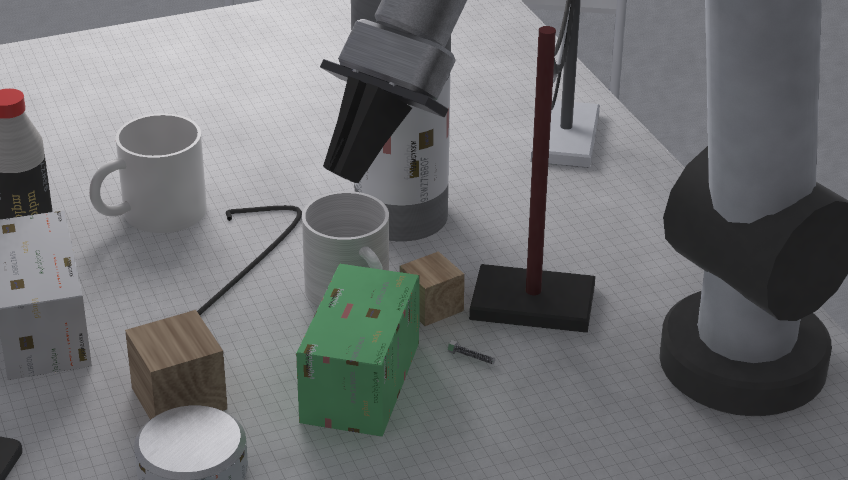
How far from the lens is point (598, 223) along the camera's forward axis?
1.625 m

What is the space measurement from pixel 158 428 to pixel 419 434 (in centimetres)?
20.6

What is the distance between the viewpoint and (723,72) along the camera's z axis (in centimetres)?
124.7

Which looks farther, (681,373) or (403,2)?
(681,373)

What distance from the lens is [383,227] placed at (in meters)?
1.480

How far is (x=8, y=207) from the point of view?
5.055ft

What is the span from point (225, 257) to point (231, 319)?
0.094 metres

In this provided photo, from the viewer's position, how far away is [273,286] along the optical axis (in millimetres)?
1539

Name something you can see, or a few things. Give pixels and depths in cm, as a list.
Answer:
- block [176, 364]: 135.1 cm

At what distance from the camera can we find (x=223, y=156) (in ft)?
5.639

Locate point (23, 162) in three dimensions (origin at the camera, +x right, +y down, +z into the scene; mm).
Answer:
(-351, -68, 1517)

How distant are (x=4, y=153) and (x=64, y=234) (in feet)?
0.326

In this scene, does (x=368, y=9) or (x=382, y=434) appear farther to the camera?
(x=368, y=9)

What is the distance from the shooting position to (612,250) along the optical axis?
5.214 ft

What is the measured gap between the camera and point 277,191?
65.63 inches

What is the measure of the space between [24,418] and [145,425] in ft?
0.400

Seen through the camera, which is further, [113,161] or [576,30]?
[576,30]

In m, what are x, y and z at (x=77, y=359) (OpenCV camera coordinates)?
(-0.287, 0.099, 1.436)
